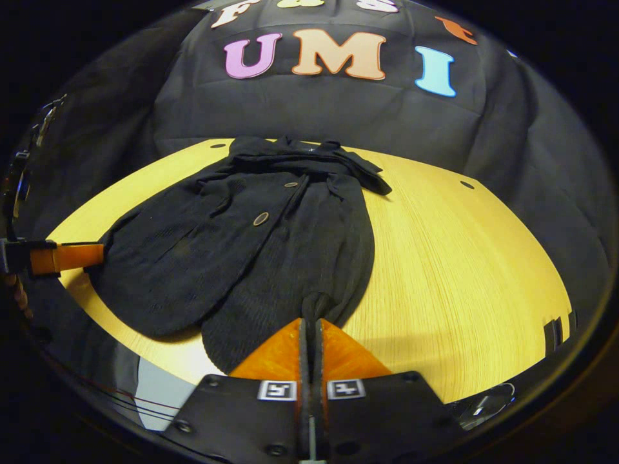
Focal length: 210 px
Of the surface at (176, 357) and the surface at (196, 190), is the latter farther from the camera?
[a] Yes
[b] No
[a] Yes

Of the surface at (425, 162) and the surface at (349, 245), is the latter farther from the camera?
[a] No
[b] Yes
[a] No

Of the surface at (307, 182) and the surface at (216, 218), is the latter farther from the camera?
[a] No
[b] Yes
[a] No

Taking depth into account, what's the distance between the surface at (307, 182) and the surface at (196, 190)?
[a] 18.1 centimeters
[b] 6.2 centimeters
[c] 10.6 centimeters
[a] 18.1 centimeters

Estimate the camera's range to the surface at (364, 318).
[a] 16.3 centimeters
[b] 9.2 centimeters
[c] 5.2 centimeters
[a] 16.3 centimeters

